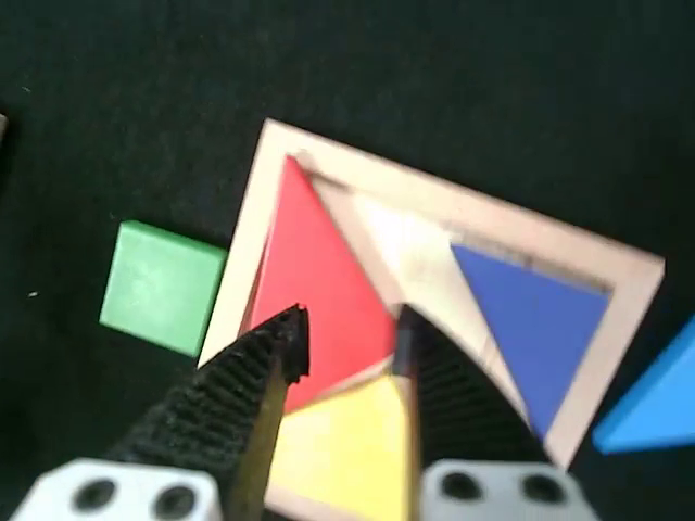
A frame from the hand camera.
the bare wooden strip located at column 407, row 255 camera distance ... 159mm.
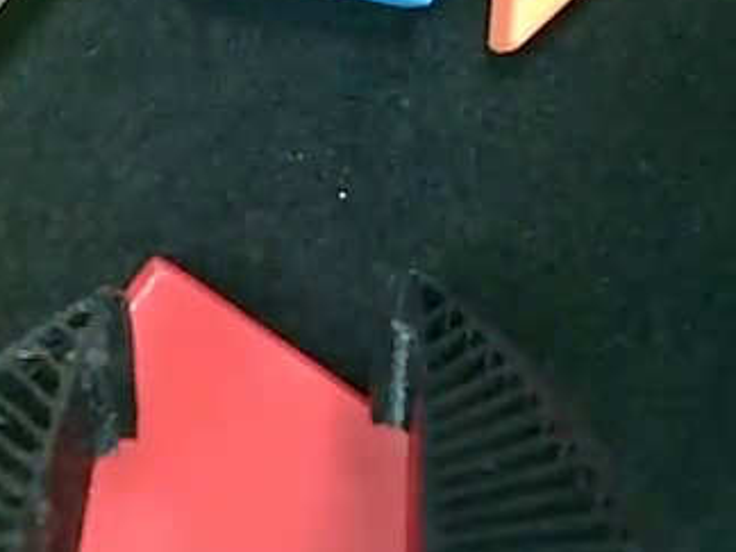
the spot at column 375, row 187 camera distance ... 147mm.
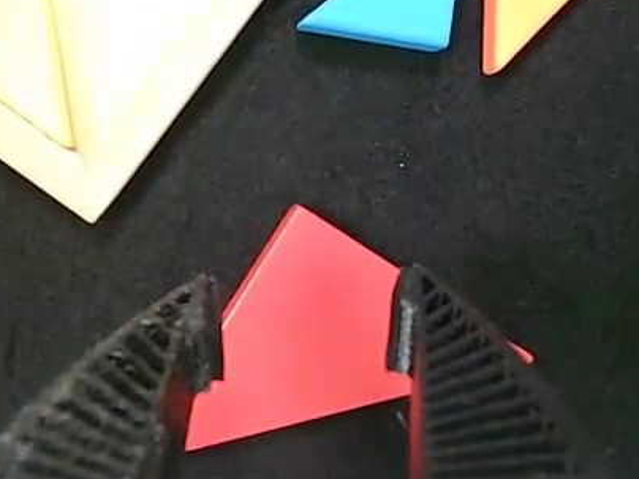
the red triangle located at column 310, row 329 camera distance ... 167mm.
